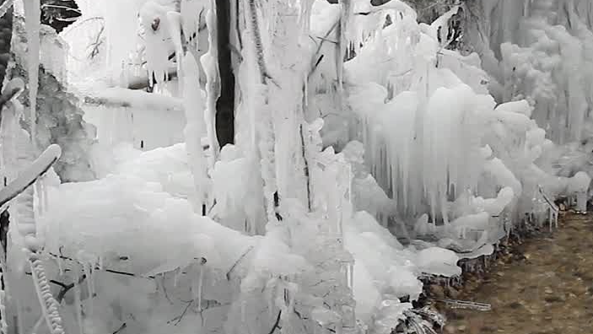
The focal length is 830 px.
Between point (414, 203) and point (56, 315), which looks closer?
point (56, 315)

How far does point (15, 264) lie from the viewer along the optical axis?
354 centimetres

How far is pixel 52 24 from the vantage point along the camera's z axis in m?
13.3

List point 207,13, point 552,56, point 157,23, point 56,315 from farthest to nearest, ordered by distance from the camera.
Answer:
1. point 552,56
2. point 157,23
3. point 207,13
4. point 56,315

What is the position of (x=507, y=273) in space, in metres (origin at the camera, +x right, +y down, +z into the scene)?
(1.63, 0.83, 6.32)

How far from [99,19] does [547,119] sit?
454 centimetres

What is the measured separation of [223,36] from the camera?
14.2 feet

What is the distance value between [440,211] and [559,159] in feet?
7.62

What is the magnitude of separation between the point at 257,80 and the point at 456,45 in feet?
17.2

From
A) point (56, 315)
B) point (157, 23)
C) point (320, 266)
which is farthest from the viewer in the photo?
point (157, 23)

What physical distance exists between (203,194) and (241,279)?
0.76 meters

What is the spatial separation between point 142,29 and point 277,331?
3023 millimetres

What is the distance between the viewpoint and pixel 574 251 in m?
6.68

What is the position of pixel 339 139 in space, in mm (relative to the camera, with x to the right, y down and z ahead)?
(327, -206, 6295)

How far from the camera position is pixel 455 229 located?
6.33 meters

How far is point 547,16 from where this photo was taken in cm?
891

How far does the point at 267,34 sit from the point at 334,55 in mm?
2504

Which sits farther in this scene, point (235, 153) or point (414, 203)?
point (414, 203)

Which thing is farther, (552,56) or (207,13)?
(552,56)

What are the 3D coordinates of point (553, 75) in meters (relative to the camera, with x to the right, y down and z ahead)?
(2.65, -0.95, 8.43)

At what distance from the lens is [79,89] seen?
5.87 meters

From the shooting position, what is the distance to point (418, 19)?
858cm

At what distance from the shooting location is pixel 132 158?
199 inches
